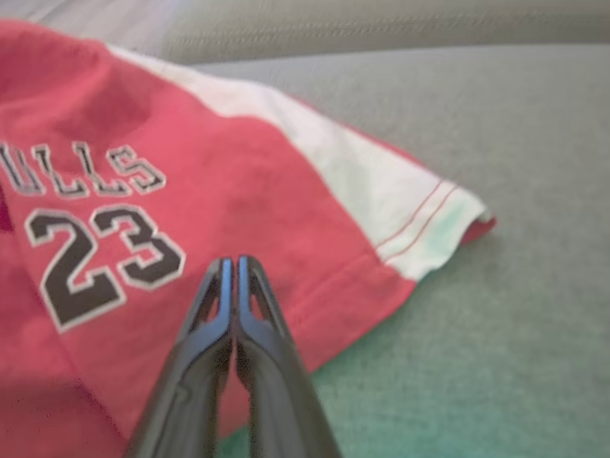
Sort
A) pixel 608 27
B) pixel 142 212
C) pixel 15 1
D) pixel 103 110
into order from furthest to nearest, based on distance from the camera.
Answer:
pixel 15 1 → pixel 608 27 → pixel 103 110 → pixel 142 212

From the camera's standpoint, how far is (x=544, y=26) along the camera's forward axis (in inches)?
15.60

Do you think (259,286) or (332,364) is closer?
(259,286)

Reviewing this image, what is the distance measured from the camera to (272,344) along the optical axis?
0.074m

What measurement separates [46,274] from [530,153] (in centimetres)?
18.3

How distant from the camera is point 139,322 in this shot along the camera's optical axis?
0.303ft

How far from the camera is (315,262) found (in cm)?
12.4

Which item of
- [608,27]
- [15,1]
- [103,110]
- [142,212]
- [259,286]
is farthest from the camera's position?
[15,1]

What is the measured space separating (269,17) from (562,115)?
1.010ft

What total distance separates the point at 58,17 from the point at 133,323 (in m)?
1.936

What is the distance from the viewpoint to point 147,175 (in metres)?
0.125

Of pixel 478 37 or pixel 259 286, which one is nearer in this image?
pixel 259 286

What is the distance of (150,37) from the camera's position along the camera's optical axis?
1272mm

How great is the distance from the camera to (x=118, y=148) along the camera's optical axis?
132mm

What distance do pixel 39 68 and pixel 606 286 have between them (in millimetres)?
200

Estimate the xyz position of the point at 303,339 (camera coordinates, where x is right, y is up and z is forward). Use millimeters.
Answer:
(-1, -30, 113)

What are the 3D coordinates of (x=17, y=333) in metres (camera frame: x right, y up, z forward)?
(-0.065, -0.024, 0.083)

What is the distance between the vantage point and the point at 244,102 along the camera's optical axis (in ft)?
0.557

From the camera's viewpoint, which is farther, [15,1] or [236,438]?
[15,1]

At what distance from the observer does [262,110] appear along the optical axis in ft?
0.542

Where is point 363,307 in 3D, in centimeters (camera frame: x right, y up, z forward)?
(1.6, -2.2, 12.0)

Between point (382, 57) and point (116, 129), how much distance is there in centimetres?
19.0

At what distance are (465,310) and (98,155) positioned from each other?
124 millimetres
